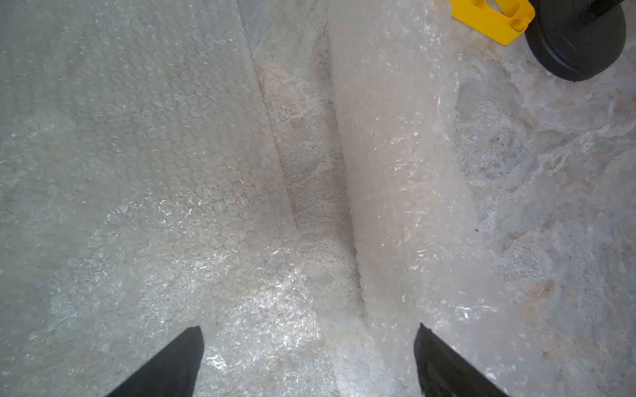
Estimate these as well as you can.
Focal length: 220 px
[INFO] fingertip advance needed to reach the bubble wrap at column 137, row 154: 11 centimeters
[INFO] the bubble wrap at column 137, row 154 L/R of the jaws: left
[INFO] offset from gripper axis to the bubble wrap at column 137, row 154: left by 14 centimeters, up by 4 centimeters
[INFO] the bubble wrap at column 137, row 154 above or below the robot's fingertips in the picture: above
